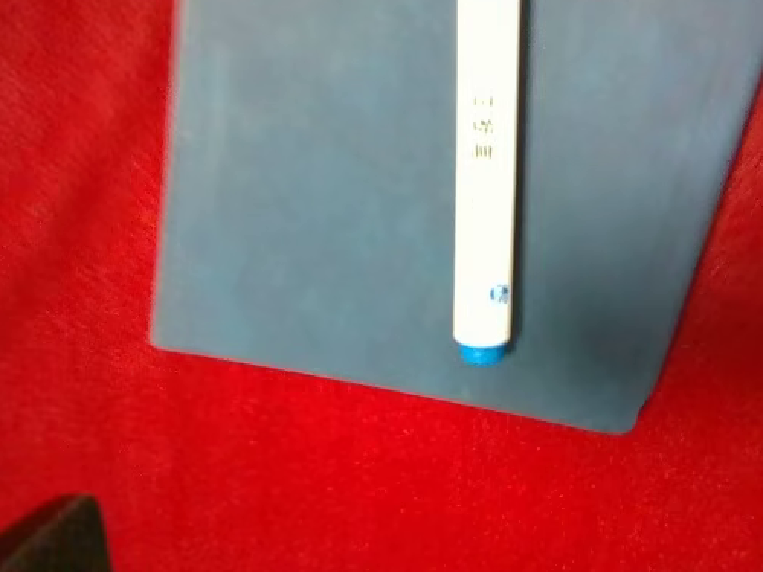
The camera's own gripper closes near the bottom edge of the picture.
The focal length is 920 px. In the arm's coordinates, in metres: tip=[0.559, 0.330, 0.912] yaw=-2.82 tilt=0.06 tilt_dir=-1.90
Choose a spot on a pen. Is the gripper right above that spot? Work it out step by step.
Pen: pixel (489, 165)
Going straight down, the gripper lands at: (446, 246)
Gap right in the picture: about 0.012 m
Gap up in the picture: about 0.026 m
Picture right, in the arm's axes = (cos(yaw), sin(yaw)) = (cos(-2.82), sin(-2.82)) = (-0.949, -0.316)
Picture up, in the arm's axes = (-sin(yaw), cos(yaw)) = (0.316, -0.949)
Move = gap right * picture right + gap up * picture up = 0.012 * (-0.949, -0.316) + 0.026 * (0.316, -0.949) = (-0.003, -0.028) m
Goal = tip + move = (0.559, 0.330) + (-0.003, -0.028) = (0.556, 0.302) m
Distance to move = sqrt((-0.003)^2 + (-0.028)^2) = 0.028 m
Lined up (within 0.02 m)? 0.028 >= 0.02, so no
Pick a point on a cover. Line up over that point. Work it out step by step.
Cover: pixel (296, 180)
Going straight down, the gripper lands at: (446, 246)
Gap right in the picture: about -0.041 m
Gap up in the picture: about 0.020 m
Picture right, in the arm's axes = (cos(yaw), sin(yaw)) = (cos(-2.82), sin(-2.82)) = (-0.949, -0.316)
Picture up, in the arm's axes = (-sin(yaw), cos(yaw)) = (0.316, -0.949)
Move = gap right * picture right + gap up * picture up = -0.041 * (-0.949, -0.316) + 0.020 * (0.316, -0.949) = (0.045, -0.006) m
Goal = tip + move = (0.559, 0.330) + (0.045, -0.006) = (0.604, 0.324) m
Distance to move = sqrt(0.045^2 + (-0.006)^2) = 0.045 m
Lined up already (within 0.02 m)? 0.045 >= 0.02, so no
